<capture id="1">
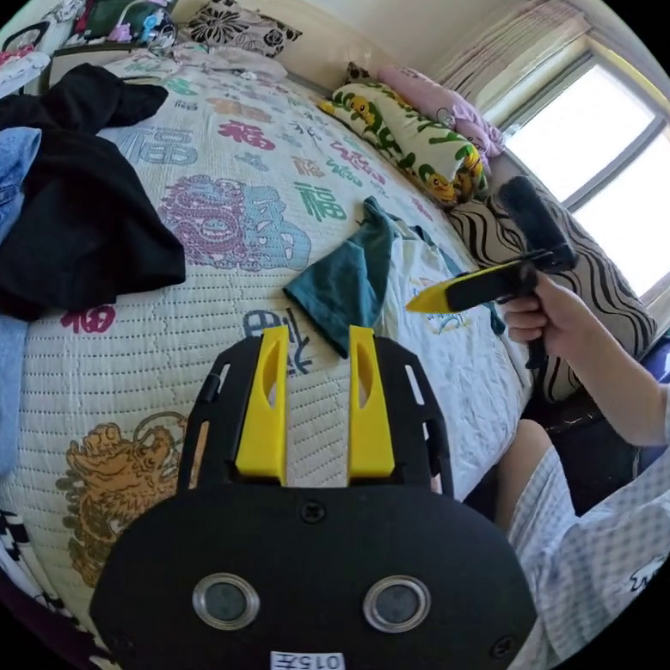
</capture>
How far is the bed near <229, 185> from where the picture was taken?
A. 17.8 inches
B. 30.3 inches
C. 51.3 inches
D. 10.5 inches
D
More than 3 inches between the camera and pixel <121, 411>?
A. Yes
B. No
A
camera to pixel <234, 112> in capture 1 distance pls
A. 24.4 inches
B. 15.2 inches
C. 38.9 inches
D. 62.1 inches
B
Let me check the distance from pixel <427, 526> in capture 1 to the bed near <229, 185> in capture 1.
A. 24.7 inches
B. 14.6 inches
B
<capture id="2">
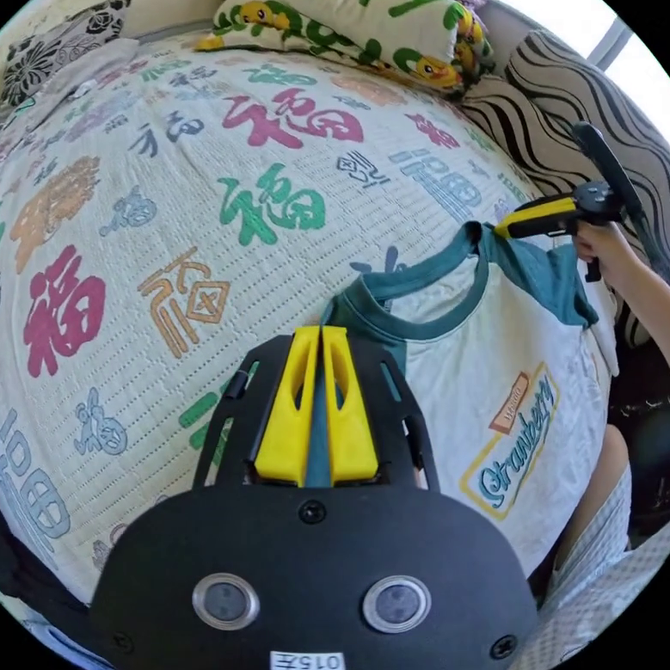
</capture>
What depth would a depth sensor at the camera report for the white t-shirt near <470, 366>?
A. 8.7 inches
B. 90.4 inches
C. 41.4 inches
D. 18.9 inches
A
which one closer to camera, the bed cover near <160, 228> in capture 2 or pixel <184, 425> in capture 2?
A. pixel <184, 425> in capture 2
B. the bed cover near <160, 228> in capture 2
A
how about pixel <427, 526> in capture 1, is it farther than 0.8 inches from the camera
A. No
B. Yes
B
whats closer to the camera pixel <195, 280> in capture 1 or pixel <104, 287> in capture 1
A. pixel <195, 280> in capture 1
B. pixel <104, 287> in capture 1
B
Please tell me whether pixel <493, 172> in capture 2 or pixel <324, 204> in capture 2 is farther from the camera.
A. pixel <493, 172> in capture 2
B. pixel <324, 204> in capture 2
A
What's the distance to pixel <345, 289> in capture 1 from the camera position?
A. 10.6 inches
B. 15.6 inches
A
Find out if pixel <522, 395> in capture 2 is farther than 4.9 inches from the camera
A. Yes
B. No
A
